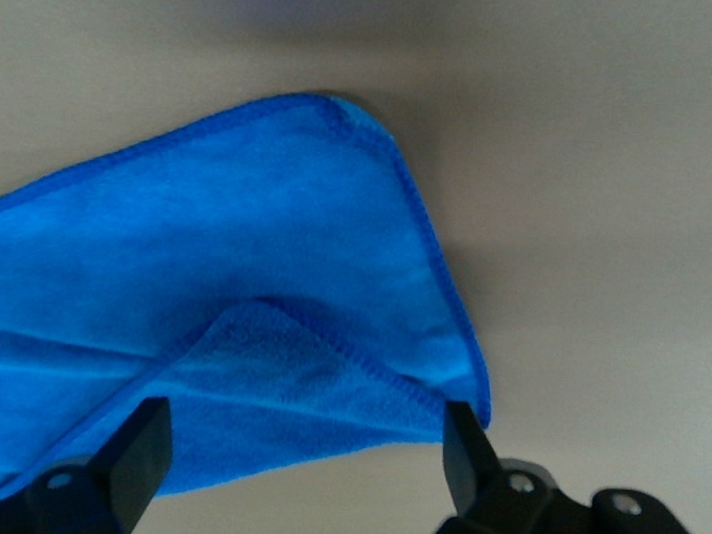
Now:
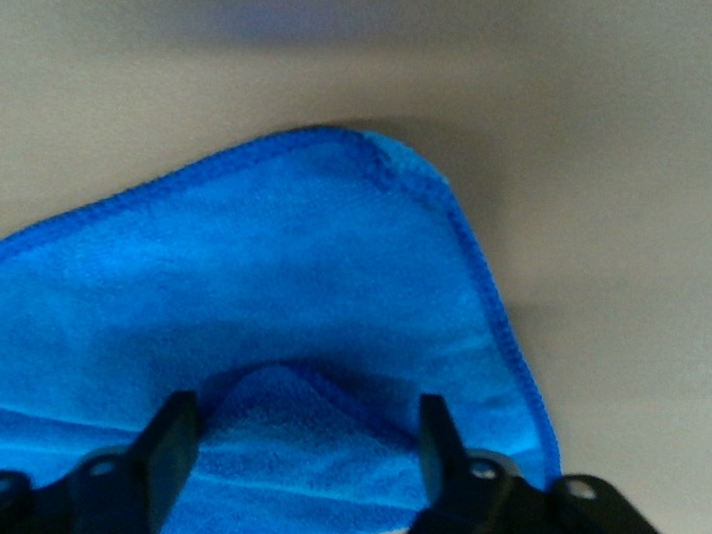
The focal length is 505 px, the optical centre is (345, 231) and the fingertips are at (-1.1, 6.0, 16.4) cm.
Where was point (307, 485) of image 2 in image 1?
[279, 397]
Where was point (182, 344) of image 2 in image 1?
[178, 277]
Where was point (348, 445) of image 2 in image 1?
[315, 358]
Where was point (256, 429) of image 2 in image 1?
[237, 350]
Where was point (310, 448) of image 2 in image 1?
[283, 363]
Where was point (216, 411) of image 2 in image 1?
[203, 336]
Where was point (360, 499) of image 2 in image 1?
[323, 412]
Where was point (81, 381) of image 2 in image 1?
[91, 306]
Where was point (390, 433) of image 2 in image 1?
[349, 350]
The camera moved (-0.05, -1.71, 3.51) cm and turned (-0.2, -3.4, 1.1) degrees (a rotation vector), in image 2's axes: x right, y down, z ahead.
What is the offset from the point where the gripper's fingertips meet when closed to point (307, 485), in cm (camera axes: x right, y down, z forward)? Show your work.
Match in image 1: (279, 397)
Lens distortion: small
Corrected for the turn = (279, 397) rotated by (0.2, 3.4, -1.1) degrees = (312, 395)
Disparity in y = 395 - 485 = -90 px
Pixels from centre = 395 - 231 = 164 px
Depth = (focal length * move down - pixels from centre * move ahead) / disparity = (505 * (-1.71) - 164 * 3.51) / (-90) = (-863.55 - 575.64) / (-90) = -1439.19 / (-90) = 16.0 cm
Right of the camera = (x - centre x) * depth / focal length = (307 - 345) * 16.0 / 505 = -1.2 cm
Down from the camera = (y - centre y) * depth / focal length = (485 - 231) * 16.0 / 505 = 8.0 cm
Offset = (right, down, depth) - fingertips = (-1.2, 8.0, 16.0) - (-1.1, 6.0, 16.4) = (-0.1, 2.0, -0.4) cm
Between the fingers? no
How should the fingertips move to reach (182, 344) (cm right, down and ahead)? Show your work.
Match in image 1: (178, 277)
Lens distortion: small
Corrected for the turn = (178, 277) rotated by (0.2, 3.4, -1.1) degrees = (212, 277)
Disparity in y = 277 - 344 = -67 px
Pixels from centre = 277 - 231 = 46 px
Depth = (focal length * move down - pixels from centre * move ahead) / disparity = (505 * (-1.71) - 46 * 3.51) / (-67) = (-863.55 - 161.46) / (-67) = -1025.01 / (-67) = 15.3 cm
Right of the camera = (x - centre x) * depth / focal length = (182 - 345) * 15.3 / 505 = -4.9 cm
Down from the camera = (y - centre y) * depth / focal length = (344 - 231) * 15.3 / 505 = 3.4 cm
Offset = (right, down, depth) - fingertips = (-4.9, 3.4, 15.3) - (-1.1, 6.0, 16.4) = (-3.8, -2.6, -1.1) cm
Between the fingers? no
